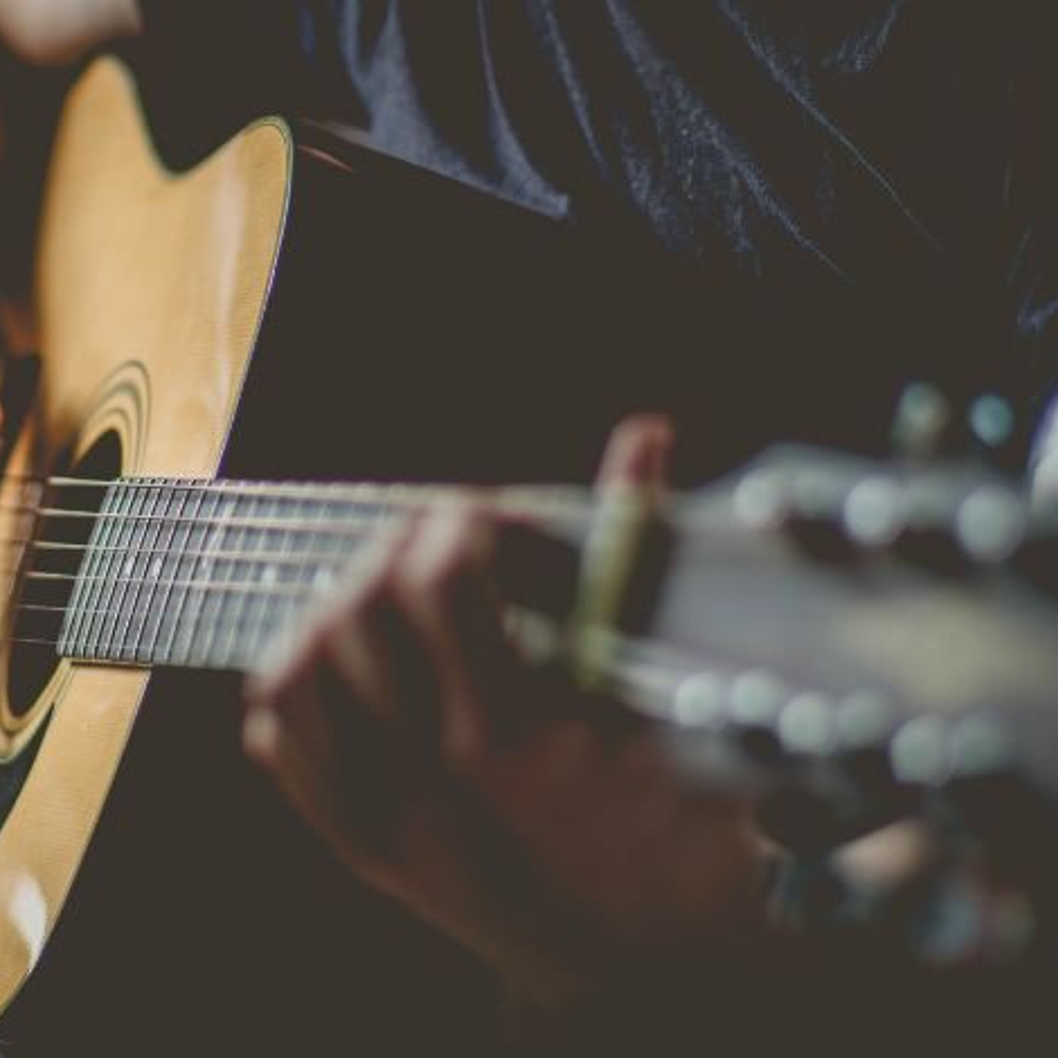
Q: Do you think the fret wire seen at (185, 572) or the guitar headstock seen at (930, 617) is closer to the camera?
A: The guitar headstock
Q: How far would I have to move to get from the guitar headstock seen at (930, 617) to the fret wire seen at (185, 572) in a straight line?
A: 22.8 cm
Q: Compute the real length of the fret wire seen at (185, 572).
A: 5.0 cm
